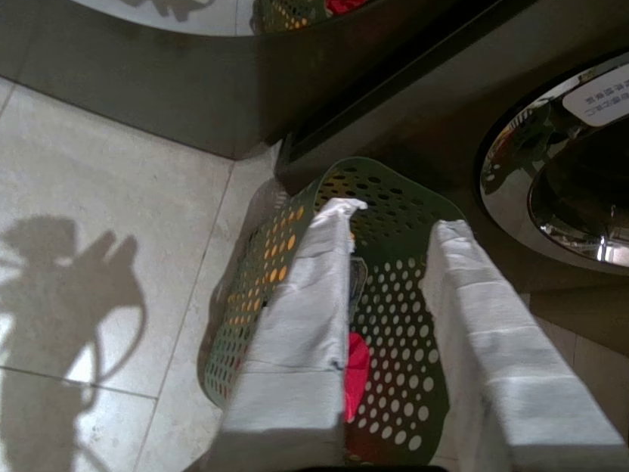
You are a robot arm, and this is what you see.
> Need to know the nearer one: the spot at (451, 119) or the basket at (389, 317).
the spot at (451, 119)
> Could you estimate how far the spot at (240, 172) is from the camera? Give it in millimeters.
909 millimetres
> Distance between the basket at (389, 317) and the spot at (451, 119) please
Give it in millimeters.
359 millimetres
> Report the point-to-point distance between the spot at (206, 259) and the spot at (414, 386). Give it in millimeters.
400 millimetres
